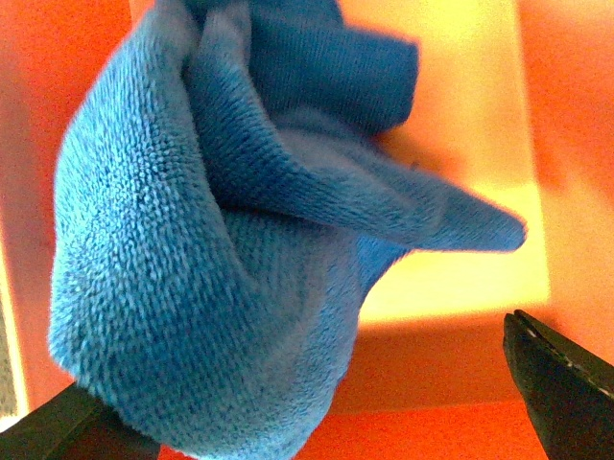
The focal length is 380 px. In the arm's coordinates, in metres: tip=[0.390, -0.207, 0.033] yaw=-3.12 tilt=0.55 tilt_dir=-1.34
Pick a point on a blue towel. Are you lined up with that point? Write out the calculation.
Blue towel: pixel (212, 241)
Going straight down, the gripper lands at: (346, 276)
Gap right in the picture: about -0.021 m
Gap up in the picture: about 0.020 m
Picture right, in the arm's axes = (cos(yaw), sin(yaw)) = (cos(-3.12), sin(-3.12)) = (-1.000, -0.022)
Picture up, in the arm's axes = (-sin(yaw), cos(yaw)) = (0.022, -1.000)
Move = gap right * picture right + gap up * picture up = -0.021 * (-1.000, -0.022) + 0.020 * (0.022, -1.000) = (0.021, -0.020) m
Target = tip + move = (0.390, -0.207) + (0.021, -0.020) = (0.411, -0.227) m
Distance to move = sqrt(0.021^2 + (-0.020)^2) = 0.029 m
Lined up (within 0.02 m)? 0.029 >= 0.02, so no
